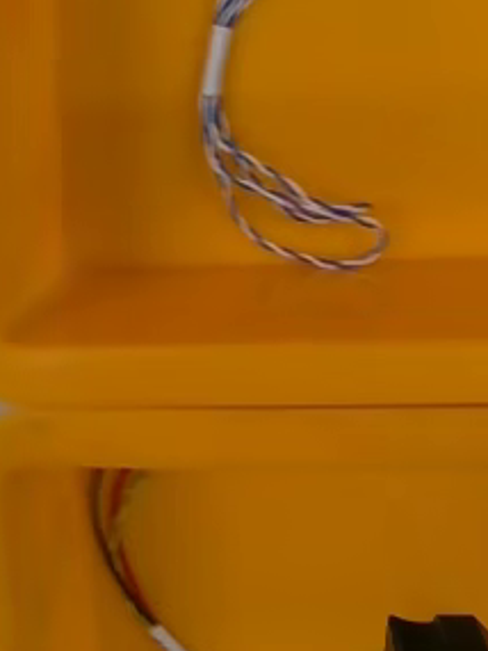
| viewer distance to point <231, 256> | 10.7 in. |
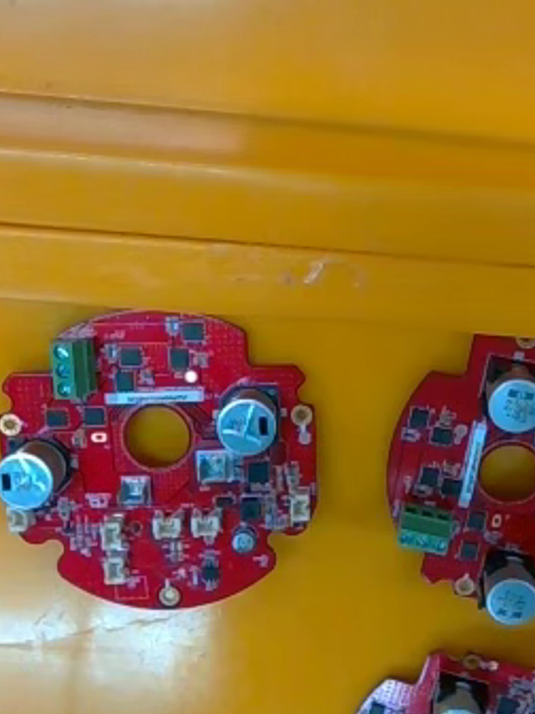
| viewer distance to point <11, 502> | 9.2 in. |
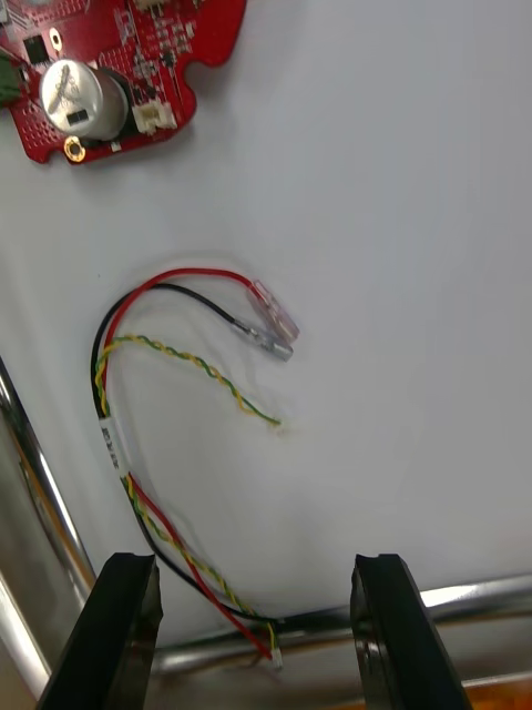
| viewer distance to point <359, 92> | 4.8 in. |
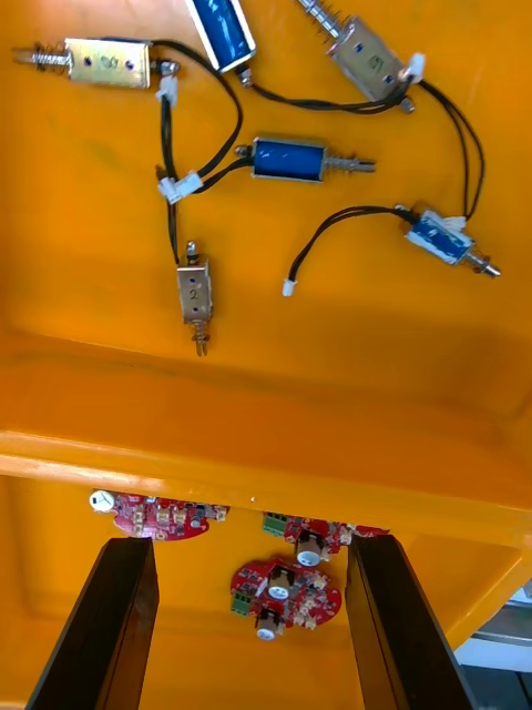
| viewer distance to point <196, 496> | 8.1 in. |
